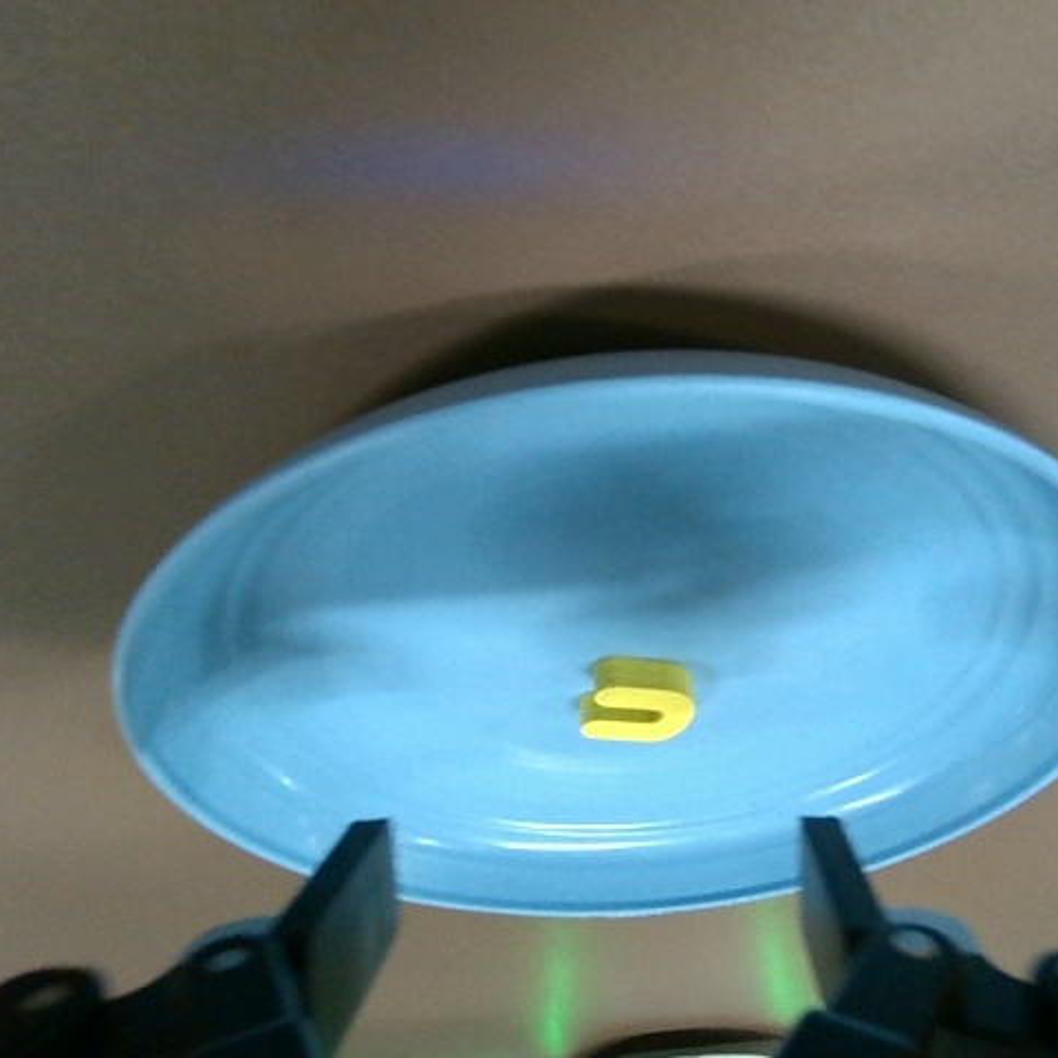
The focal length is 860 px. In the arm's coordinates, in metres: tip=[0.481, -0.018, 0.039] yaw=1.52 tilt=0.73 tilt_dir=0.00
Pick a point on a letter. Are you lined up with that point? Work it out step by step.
Letter: at (640, 702)
Spot straight below the gripper: (596, 696)
Offset right in the image ≈ 0.009 m
Offset up in the image ≈ -0.002 m
Image right, in the arm's axes = (cos(yaw), sin(yaw)) = (cos(1.52), sin(1.52)) = (0.051, 0.999)
Image up, in the arm's axes = (-sin(yaw), cos(yaw)) = (-0.999, 0.051)
Move = offset right × image right + offset up × image up = 0.009 × (0.051, 0.999) + (-0.002) × (-0.999, 0.051) = (0.002, 0.009) m
Target = tip + move = (0.481, -0.018) + (0.002, 0.009) = (0.483, -0.009) m
Distance to move = √(0.002² + 0.009²) = 0.009 m
Lined up (within 0.02 m)? 0.009 < 0.02, so yes
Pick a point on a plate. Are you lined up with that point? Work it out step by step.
Plate: at (827, 552)
Spot straight below the gripper: (596, 696)
Offset right in the image ≈ 0.046 m
Offset up in the image ≈ 0.036 m
Image right, in the arm's axes = (cos(yaw), sin(yaw)) = (cos(1.52), sin(1.52)) = (0.051, 0.999)
Image up, in the arm's axes = (-sin(yaw), cos(yaw)) = (-0.999, 0.051)
Move = offset right × image right + offset up × image up = 0.046 × (0.051, 0.999) + 0.036 × (-0.999, 0.051) = (-0.034, 0.048) m
Target = tip + move = (0.481, -0.018) + (-0.034, 0.048) = (0.447, 0.030) m
Distance to move = √((-0.034)² + 0.048²) = 0.059 m
Lined up (within 0.02 m)? 0.059 ≥ 0.02, so no
